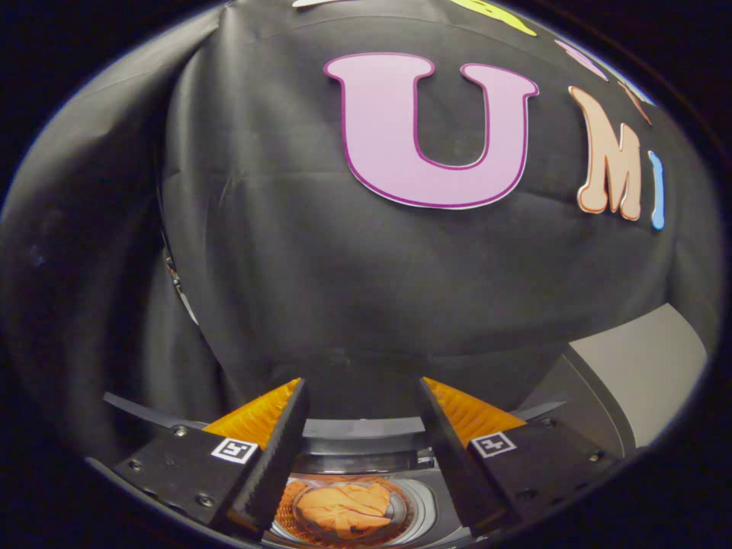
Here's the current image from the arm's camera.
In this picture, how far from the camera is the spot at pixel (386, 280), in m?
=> 0.363 metres
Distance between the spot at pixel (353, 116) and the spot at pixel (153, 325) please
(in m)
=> 0.419 metres
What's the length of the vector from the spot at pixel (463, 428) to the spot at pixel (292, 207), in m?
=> 0.320 metres
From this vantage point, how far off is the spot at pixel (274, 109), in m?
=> 0.238 metres
